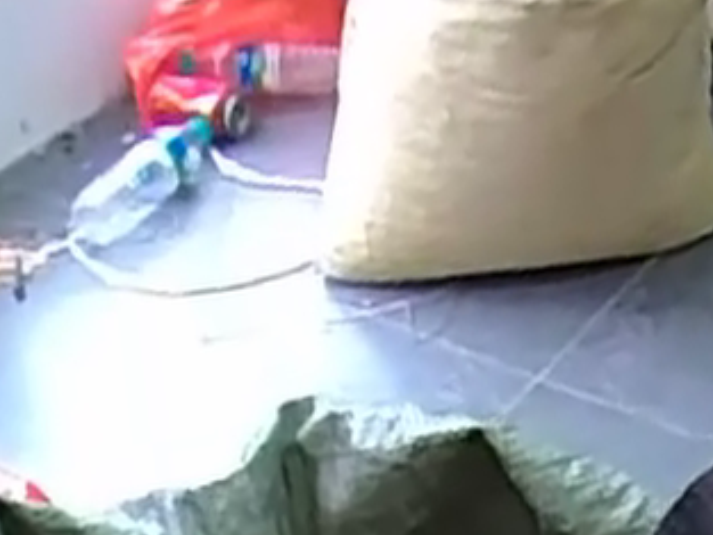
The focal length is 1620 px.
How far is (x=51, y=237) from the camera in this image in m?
1.83

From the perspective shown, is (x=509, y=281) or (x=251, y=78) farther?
(x=251, y=78)

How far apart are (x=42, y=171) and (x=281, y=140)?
271 mm

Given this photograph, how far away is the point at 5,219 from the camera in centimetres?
183.7

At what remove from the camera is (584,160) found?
4.830 ft

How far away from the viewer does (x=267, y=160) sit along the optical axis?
6.164 feet

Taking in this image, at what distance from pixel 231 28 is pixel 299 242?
0.993 feet

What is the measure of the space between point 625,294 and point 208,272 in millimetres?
442

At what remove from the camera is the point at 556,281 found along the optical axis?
160.7 cm

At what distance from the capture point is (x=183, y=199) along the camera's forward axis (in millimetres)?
1804

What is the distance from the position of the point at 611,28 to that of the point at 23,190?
0.79 meters

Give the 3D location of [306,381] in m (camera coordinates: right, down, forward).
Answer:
(-0.052, 0.120, 1.722)

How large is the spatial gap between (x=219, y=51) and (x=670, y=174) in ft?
1.92

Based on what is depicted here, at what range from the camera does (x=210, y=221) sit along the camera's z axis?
178.6 centimetres

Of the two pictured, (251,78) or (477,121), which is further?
(251,78)

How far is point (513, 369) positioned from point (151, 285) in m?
0.43

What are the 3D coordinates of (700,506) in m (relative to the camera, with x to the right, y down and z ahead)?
(0.075, 0.052, 0.348)

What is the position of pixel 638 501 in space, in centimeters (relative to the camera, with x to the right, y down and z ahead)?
(10.0, 8.3, 56.7)

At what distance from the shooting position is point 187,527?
603mm

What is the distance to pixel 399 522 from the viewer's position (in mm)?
609
